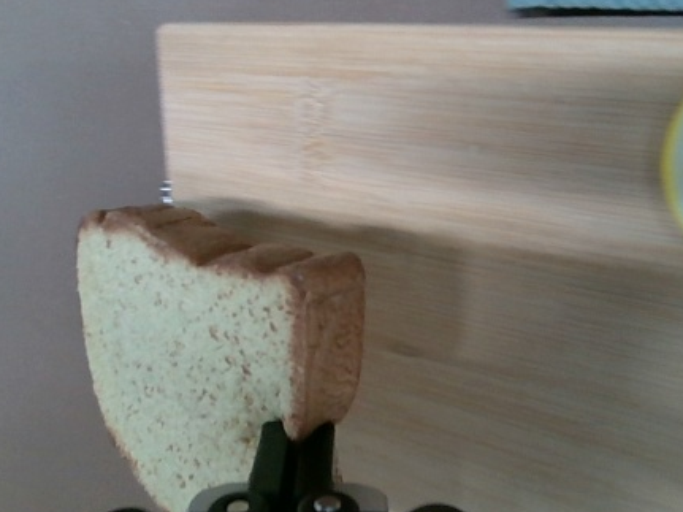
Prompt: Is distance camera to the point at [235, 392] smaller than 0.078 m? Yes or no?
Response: no

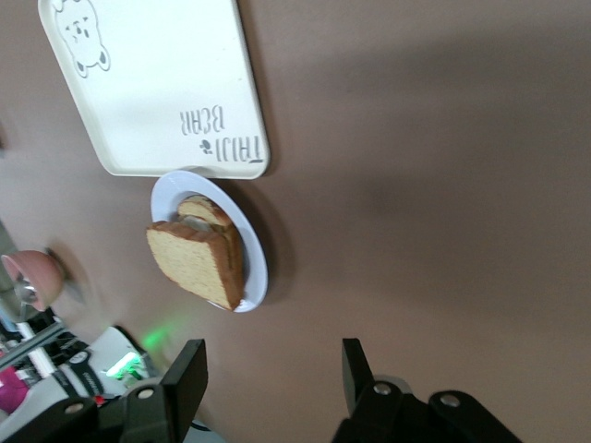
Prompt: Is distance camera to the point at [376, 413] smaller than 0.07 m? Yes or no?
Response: no

